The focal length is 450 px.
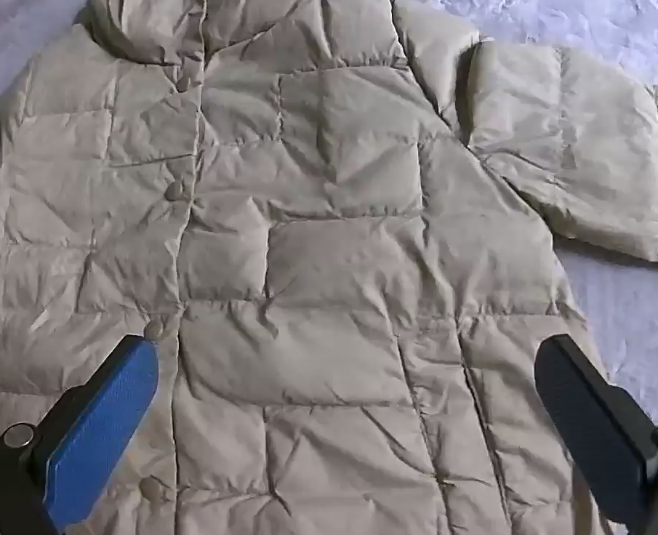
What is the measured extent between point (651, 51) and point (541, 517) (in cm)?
39.1

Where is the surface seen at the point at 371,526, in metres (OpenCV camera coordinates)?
(0.021, 0.142, 0.213)

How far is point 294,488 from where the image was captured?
8.73 inches

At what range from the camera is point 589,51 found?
302 mm

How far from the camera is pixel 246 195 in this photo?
284 millimetres

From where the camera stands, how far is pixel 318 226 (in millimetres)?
267

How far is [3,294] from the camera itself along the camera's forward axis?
0.919ft

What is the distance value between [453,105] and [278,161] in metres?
0.126

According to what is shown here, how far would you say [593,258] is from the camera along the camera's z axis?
0.871 ft

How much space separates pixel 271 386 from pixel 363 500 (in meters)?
0.081

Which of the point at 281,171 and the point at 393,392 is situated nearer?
the point at 393,392

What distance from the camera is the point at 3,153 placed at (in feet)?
1.025

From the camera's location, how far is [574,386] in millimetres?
81

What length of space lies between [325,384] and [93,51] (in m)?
0.330

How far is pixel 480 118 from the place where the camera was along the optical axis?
0.272 meters

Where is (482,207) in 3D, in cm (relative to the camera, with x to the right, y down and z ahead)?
(9.4, -3.5, 26.1)

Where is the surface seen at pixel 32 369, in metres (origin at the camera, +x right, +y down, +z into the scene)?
(-0.199, 0.075, 0.249)

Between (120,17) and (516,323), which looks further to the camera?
(120,17)

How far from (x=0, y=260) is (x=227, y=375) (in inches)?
8.63

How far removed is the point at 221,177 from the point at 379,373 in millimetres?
164

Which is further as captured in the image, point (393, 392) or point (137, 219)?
point (137, 219)
